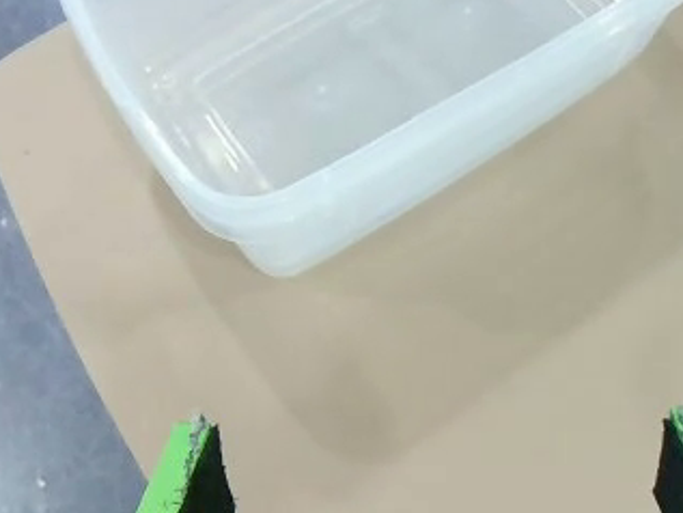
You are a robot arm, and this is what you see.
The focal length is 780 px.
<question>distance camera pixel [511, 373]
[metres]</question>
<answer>Around 0.397 m</answer>
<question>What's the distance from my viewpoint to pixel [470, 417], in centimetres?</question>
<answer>Around 38.9 cm</answer>
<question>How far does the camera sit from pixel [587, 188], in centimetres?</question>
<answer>Around 43.9 cm</answer>
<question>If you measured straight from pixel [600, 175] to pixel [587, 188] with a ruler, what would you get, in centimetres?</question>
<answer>Around 1.3 cm</answer>
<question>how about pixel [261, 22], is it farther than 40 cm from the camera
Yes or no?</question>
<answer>Yes</answer>
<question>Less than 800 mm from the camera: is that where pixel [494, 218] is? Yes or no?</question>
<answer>Yes</answer>
